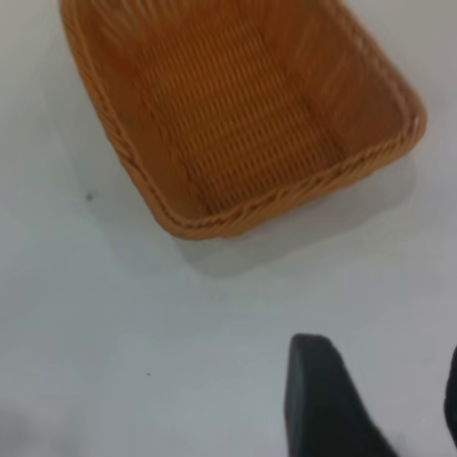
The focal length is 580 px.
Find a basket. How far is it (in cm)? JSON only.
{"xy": [243, 109], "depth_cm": 50.8}
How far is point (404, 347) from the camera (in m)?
0.41
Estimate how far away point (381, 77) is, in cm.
40.2
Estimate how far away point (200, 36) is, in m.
0.55
